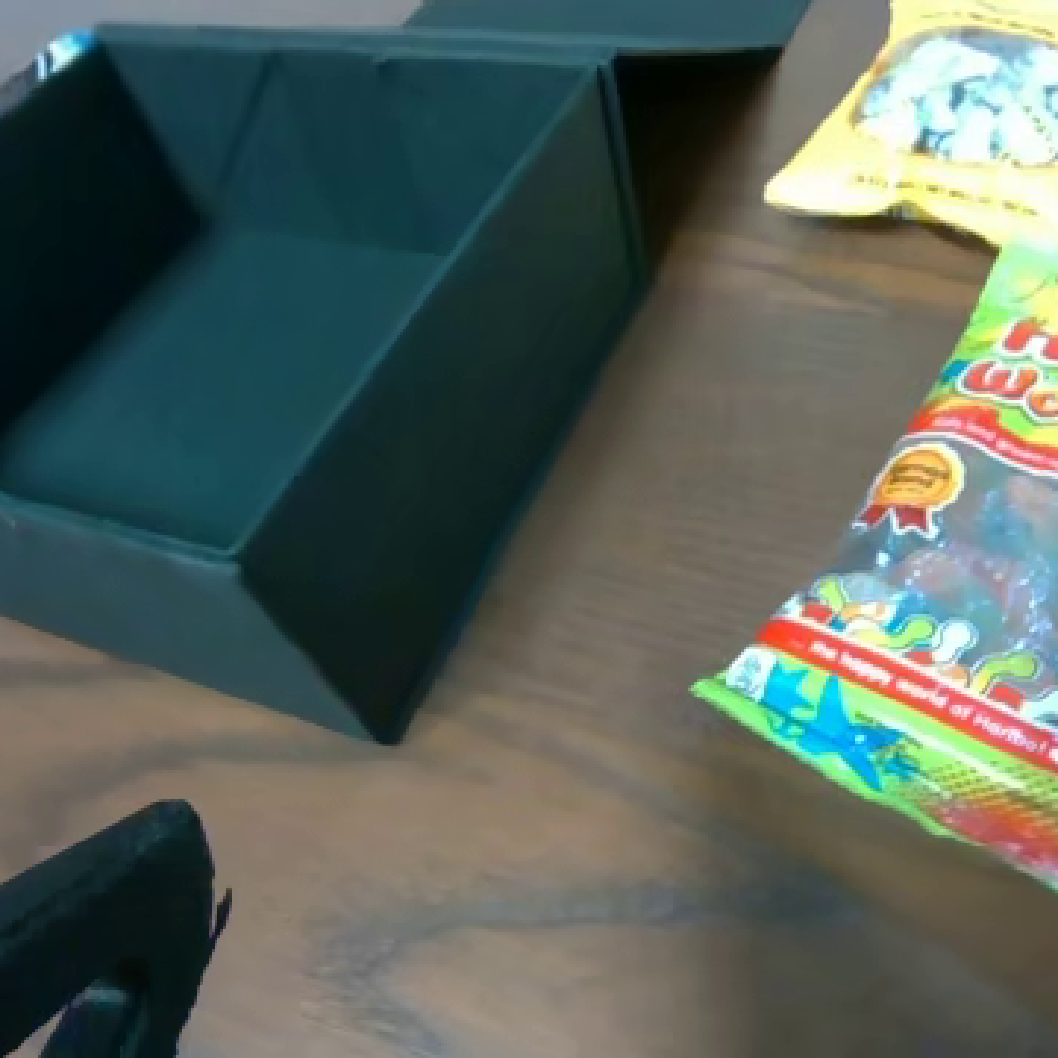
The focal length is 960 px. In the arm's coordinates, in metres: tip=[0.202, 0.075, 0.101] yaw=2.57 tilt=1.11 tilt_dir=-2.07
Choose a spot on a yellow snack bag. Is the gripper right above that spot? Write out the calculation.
Yellow snack bag: pixel (971, 133)
Where the gripper would land: below the image
Error right in the image: about 0.090 m
Error up in the image: about 0.263 m
Image right, in the arm's axes = (cos(yaw), sin(yaw)) = (cos(2.57), sin(2.57)) = (-0.841, 0.541)
Image up, in the arm's axes = (-sin(yaw), cos(yaw)) = (-0.541, -0.841)
Move = error right * image right + error up * image up = 0.090 * (-0.841, 0.541) + 0.263 * (-0.541, -0.841) = (-0.218, -0.172) m
New position = tip + move = (0.202, 0.075) + (-0.218, -0.172) = (-0.016, -0.097) m
Length of the move = sqrt((-0.218)^2 + (-0.172)^2) = 0.278 m
Lined up (within 0.02 m)? 0.278 >= 0.02, so no
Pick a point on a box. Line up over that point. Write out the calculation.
Box: pixel (154, 395)
Where the gripper would land: below the image
Error right in the image: about -0.195 m
Error up in the image: about 0.209 m
Image right, in the arm's axes = (cos(yaw), sin(yaw)) = (cos(2.57), sin(2.57)) = (-0.841, 0.541)
Image up, in the arm's axes = (-sin(yaw), cos(yaw)) = (-0.541, -0.841)
Move = error right * image right + error up * image up = -0.195 * (-0.841, 0.541) + 0.209 * (-0.541, -0.841) = (0.051, -0.281) m
New position = tip + move = (0.202, 0.075) + (0.051, -0.281) = (0.253, -0.206) m
Length of the move = sqrt(0.051^2 + (-0.281)^2) = 0.286 m
Lined up to begin with (within 0.02 m)? 0.286 >= 0.02, so no
